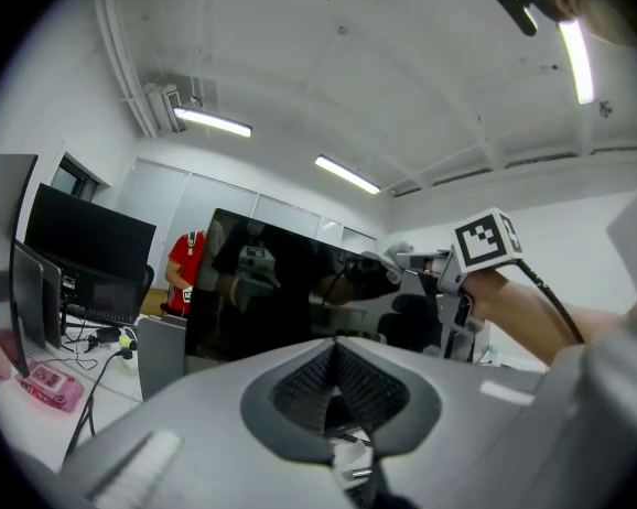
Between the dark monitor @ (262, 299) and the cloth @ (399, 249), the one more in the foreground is the dark monitor.
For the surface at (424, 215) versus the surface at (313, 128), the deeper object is the surface at (424, 215).
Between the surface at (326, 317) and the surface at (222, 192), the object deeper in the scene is the surface at (222, 192).
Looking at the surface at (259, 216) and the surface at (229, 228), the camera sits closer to the surface at (229, 228).
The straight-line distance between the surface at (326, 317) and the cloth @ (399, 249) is 19 centimeters.
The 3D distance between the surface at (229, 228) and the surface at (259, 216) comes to 261 centimeters.
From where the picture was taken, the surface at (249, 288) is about 19 centimeters away.
